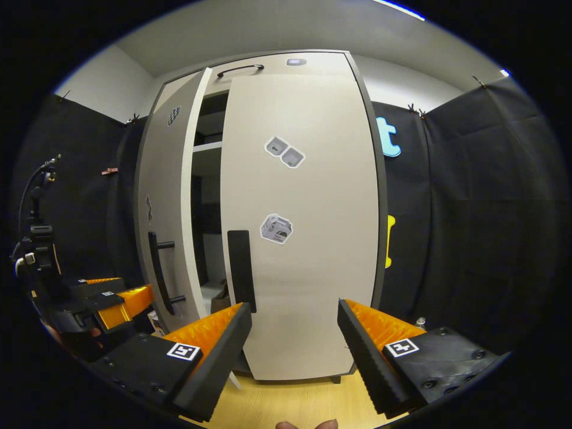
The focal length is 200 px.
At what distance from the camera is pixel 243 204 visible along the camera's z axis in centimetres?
28.8

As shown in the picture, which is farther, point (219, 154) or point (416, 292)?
point (416, 292)

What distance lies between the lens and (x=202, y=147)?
1.169 feet

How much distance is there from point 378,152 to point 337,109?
11.4 centimetres

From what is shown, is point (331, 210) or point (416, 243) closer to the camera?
point (331, 210)

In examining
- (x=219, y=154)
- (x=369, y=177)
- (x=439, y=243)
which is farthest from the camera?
(x=439, y=243)

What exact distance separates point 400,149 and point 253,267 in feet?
3.243

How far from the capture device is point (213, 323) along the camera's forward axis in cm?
10.0

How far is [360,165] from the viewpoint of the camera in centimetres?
28.2

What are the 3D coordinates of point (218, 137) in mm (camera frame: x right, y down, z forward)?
(-246, -317, 611)

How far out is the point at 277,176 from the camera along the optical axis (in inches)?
11.27

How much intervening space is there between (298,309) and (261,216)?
0.616 ft

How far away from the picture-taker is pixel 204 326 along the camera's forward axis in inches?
3.72

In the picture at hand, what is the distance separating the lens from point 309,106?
0.287 meters

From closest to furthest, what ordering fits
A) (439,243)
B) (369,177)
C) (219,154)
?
(369,177)
(219,154)
(439,243)

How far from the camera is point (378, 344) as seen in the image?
0.067m

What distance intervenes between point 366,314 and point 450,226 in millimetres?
941

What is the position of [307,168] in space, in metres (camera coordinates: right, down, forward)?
(0.033, -0.080, 0.284)

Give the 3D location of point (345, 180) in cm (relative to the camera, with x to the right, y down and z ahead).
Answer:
(9.3, -6.1, 28.2)

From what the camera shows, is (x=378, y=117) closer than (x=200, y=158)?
No

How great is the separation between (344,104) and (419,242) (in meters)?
0.886

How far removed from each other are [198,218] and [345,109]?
23.00 inches

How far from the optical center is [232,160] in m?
0.291
